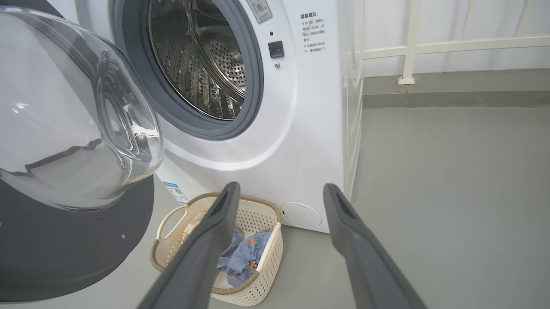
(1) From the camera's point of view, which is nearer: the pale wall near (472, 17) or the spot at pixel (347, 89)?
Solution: spot at pixel (347, 89)
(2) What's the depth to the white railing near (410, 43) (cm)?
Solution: 86
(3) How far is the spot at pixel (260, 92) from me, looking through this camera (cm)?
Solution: 36
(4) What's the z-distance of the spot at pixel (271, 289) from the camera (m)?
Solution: 0.47
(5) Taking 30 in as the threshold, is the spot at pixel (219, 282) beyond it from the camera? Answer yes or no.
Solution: no
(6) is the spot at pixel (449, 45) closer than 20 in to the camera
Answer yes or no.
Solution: no
